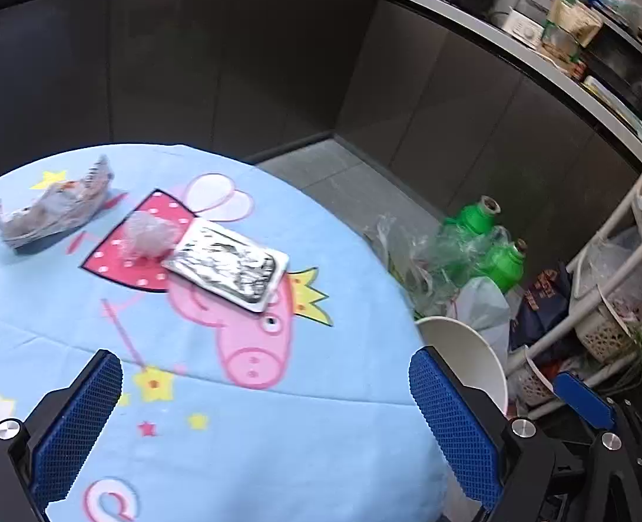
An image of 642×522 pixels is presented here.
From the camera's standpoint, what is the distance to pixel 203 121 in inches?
38.61

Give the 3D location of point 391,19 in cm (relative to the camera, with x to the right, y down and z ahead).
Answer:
(30.4, -91.2, 114.8)

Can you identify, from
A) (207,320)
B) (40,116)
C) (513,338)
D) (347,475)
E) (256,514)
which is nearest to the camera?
(256,514)

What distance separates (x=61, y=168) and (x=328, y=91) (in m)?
1.22

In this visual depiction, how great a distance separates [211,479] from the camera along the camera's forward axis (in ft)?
0.68

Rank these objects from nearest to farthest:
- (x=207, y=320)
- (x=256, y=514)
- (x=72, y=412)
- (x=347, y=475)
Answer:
(x=72, y=412) → (x=256, y=514) → (x=347, y=475) → (x=207, y=320)

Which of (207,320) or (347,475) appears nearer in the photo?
(347,475)

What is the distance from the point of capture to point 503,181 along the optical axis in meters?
1.19

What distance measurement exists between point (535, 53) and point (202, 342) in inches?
50.12

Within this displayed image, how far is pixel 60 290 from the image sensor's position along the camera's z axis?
253 millimetres

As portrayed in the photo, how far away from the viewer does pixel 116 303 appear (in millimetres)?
265

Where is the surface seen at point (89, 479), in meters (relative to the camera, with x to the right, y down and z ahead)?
(-0.151, 0.152, 0.175)

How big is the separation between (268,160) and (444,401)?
1.39 metres

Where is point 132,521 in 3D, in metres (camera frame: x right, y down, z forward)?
(-0.117, 0.176, 0.169)

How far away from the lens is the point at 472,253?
936 millimetres

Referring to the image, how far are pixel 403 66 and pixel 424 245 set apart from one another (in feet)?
2.27

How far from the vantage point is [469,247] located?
3.072 ft

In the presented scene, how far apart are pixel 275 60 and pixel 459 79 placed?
25.56 inches

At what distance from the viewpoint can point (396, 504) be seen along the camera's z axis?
0.23m

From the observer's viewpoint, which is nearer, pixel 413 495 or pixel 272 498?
pixel 272 498

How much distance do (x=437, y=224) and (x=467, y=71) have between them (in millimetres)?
631

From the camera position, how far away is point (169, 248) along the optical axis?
0.30 m

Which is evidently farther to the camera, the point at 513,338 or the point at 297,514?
the point at 513,338
